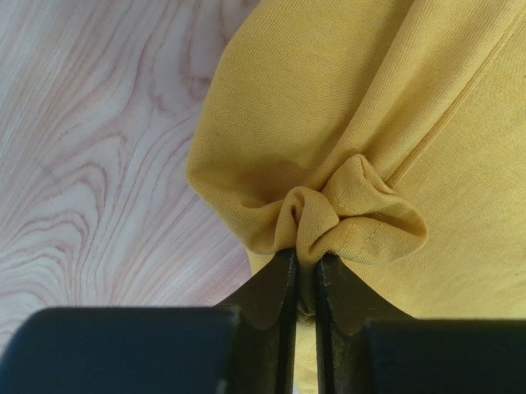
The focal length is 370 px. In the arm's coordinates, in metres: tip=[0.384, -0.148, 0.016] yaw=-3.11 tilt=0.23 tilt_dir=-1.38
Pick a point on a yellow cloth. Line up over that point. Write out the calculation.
Yellow cloth: pixel (448, 107)
Spot straight below the gripper: (308, 229)
Error right in the picture ≈ 0.045 m
Error up in the picture ≈ 0.056 m
Picture right, in the arm's axes = (cos(yaw), sin(yaw)) = (cos(-3.11), sin(-3.11)) = (-1.000, -0.032)
Picture up, in the arm's axes = (-sin(yaw), cos(yaw)) = (0.032, -1.000)
Move = error right × picture right + error up × picture up = 0.045 × (-1.000, -0.032) + 0.056 × (0.032, -1.000) = (-0.043, -0.057) m
Goal = tip + move = (0.384, -0.148) + (-0.043, -0.057) = (0.341, -0.205) m
Length of the move = √((-0.043)² + (-0.057)²) = 0.071 m
Already lined up (within 0.02 m)? 0.071 ≥ 0.02, so no
